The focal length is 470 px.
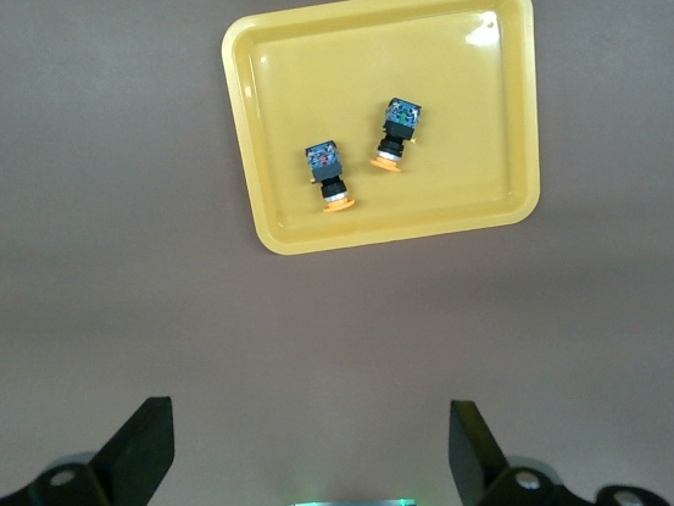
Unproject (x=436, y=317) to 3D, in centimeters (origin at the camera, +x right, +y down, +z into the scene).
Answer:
(12.9, 8.3, 60.7)

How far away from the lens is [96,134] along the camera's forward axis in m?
0.548

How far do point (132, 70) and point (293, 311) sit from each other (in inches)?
13.40

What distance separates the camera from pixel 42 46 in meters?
0.522

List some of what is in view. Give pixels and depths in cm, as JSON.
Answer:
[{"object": "yellow tray", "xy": [263, 127], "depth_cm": 54.5}]

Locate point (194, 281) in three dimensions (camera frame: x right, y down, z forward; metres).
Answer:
(-0.179, 0.035, 0.598)

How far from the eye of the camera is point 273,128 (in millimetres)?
545

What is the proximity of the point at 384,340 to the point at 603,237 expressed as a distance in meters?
0.303

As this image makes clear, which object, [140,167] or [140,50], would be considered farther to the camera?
[140,167]

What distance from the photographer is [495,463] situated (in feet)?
0.376

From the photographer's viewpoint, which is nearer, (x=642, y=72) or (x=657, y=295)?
(x=642, y=72)

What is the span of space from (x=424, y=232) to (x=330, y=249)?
0.368ft

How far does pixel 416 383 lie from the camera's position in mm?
633

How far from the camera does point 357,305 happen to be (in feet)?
1.980

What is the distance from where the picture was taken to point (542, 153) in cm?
54.7

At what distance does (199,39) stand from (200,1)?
0.039 meters

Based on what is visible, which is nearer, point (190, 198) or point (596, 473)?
point (190, 198)

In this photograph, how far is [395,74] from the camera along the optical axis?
0.527 m
